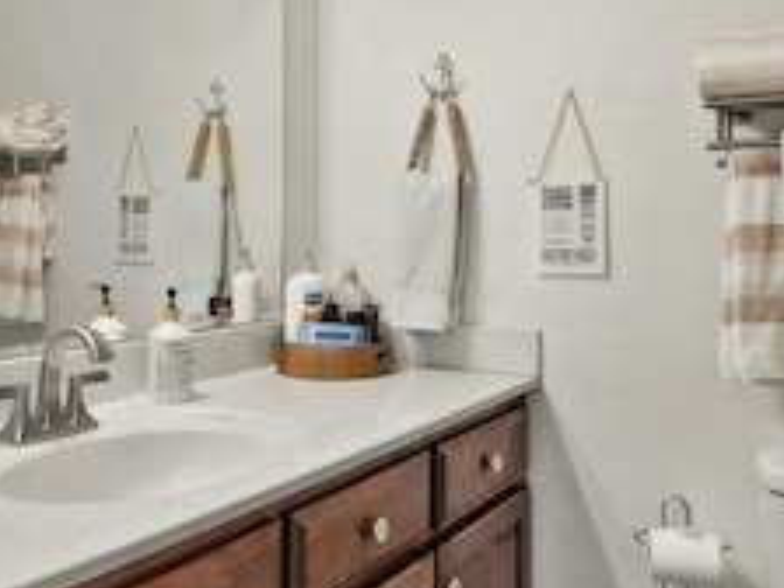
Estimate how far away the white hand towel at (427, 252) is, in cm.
203.9
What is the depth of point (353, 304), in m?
2.088
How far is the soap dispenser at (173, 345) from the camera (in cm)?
171.9
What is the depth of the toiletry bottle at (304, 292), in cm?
204.3
